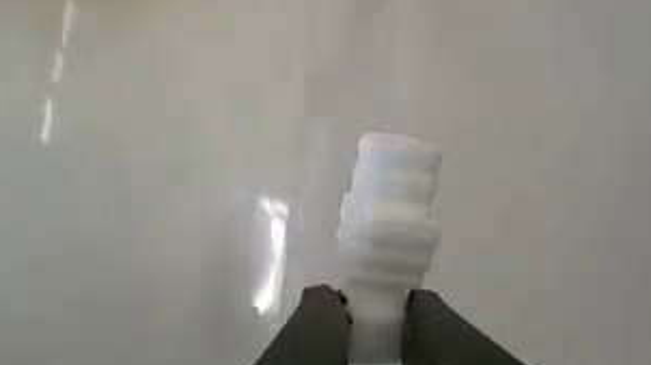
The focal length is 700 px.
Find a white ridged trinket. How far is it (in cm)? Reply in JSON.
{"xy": [393, 217], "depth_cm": 10.5}
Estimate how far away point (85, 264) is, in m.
0.193
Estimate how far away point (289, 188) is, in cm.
20.8
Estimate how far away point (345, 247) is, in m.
0.107
